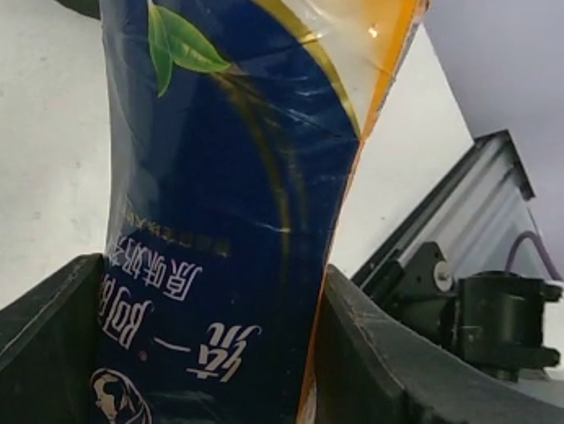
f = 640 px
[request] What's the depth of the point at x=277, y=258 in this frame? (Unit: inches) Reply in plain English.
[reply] The point at x=277, y=258 is at a depth of 4.5 in.
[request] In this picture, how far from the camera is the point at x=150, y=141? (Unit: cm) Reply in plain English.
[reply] The camera sees the point at x=150, y=141 at a depth of 10.9 cm.
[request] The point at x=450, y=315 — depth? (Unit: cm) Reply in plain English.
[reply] Seen from the camera, the point at x=450, y=315 lies at a depth of 53.9 cm.
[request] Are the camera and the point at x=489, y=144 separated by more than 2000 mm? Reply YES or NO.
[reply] NO
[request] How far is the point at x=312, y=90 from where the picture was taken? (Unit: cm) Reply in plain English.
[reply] Looking through the camera, the point at x=312, y=90 is about 10.3 cm away.
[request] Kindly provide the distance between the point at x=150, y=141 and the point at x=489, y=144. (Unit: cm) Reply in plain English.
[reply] The estimated distance from the point at x=489, y=144 to the point at x=150, y=141 is 69.7 cm.
